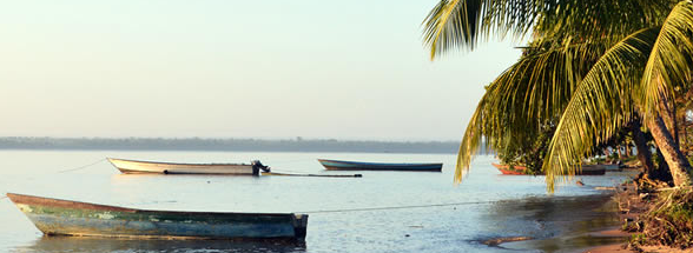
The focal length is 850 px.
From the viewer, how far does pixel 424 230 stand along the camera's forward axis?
28143mm

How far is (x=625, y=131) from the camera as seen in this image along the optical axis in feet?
101

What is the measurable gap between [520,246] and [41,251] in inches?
480

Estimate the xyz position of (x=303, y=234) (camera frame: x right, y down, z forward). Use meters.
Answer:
(-1.15, 2.89, 22.64)

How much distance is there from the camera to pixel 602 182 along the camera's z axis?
59.9 meters

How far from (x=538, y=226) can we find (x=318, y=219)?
935cm

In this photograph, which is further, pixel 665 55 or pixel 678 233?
pixel 678 233

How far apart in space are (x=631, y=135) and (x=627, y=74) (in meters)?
22.0

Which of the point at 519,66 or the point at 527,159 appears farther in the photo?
the point at 527,159

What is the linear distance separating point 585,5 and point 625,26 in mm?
802

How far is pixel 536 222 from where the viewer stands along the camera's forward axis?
28196 mm

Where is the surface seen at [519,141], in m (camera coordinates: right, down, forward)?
(2.71, 0.24, 13.41)

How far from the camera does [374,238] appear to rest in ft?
83.7

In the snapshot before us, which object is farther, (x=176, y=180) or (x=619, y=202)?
(x=176, y=180)

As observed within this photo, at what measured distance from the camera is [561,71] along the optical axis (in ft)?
43.5

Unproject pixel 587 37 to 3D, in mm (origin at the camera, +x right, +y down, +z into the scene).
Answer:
(3666, -1360, 13049)

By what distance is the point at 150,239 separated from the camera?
23.3 metres

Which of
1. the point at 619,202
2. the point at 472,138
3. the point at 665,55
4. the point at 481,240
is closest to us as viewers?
the point at 665,55

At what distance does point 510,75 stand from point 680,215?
4.23 metres

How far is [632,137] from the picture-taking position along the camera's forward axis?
31.8 m

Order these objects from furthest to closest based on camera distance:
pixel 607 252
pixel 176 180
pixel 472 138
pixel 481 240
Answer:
pixel 176 180
pixel 481 240
pixel 607 252
pixel 472 138

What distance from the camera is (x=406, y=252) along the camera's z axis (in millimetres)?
21560

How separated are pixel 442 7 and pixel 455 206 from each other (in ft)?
95.9
